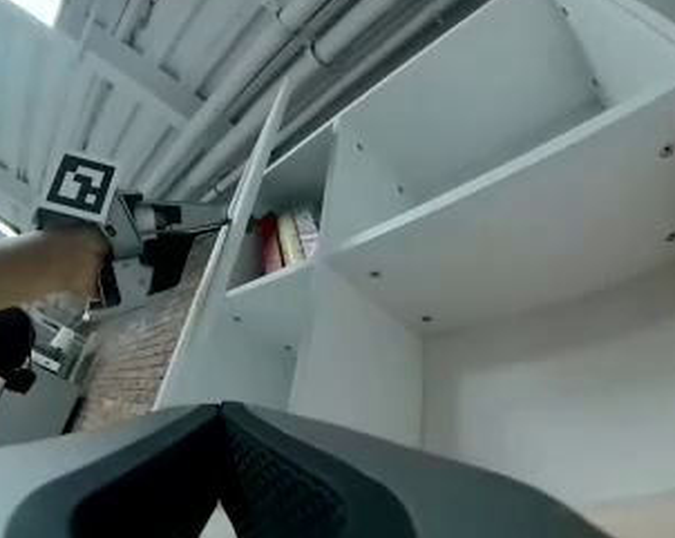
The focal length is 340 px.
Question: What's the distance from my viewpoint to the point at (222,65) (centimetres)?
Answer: 143.5 centimetres.

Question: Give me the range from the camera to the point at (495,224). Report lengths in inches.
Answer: 13.3 inches.

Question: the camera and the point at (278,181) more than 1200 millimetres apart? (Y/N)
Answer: N.

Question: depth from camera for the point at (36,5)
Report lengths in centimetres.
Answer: 75.9 centimetres.

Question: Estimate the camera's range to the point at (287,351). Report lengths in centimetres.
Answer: 66.9 centimetres.

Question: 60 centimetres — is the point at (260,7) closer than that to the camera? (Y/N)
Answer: N.

